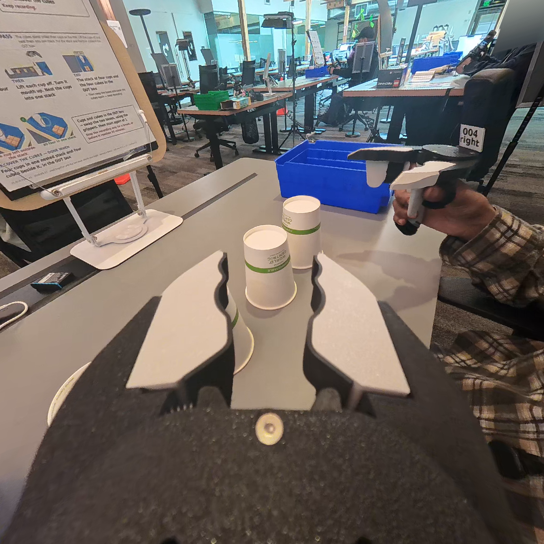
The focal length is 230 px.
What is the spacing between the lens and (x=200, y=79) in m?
3.75

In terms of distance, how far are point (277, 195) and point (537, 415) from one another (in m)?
0.63

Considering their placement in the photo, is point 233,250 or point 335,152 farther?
point 335,152

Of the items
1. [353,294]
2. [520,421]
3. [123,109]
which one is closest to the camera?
[353,294]

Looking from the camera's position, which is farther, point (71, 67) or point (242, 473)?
point (71, 67)

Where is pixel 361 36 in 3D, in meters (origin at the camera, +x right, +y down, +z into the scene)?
(1.431, -3.742, 3.630)

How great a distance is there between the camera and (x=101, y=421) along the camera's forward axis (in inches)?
2.09

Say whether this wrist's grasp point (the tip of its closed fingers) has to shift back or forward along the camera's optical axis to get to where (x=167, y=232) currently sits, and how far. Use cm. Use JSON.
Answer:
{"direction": "forward", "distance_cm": 41.4}

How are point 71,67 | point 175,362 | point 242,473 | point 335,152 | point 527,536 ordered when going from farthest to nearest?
point 335,152, point 71,67, point 527,536, point 175,362, point 242,473

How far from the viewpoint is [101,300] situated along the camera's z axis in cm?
40.8

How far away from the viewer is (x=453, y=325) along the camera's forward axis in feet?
3.74

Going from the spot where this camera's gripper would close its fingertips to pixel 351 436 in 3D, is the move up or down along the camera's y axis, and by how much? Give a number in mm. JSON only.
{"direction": "down", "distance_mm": 45}

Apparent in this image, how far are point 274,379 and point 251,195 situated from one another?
0.55 meters

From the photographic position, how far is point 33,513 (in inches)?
1.60

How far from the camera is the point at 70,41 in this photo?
37.5cm

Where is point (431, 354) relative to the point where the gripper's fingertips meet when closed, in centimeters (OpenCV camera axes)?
(5.0, 3.5, -7.3)

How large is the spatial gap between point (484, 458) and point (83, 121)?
0.60 meters

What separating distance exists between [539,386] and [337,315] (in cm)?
34.8

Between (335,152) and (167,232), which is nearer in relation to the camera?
(167,232)

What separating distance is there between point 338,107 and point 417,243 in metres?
4.65

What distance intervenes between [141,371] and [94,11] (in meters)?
0.64

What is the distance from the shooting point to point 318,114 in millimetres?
4399

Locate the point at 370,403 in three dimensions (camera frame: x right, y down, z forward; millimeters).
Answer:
(25, 34, 59)

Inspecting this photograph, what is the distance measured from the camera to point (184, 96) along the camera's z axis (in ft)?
13.10

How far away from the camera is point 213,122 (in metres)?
2.41

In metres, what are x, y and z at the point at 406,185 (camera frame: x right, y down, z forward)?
(0.154, -0.099, 0.262)

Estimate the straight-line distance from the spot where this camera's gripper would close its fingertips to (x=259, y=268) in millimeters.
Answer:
177
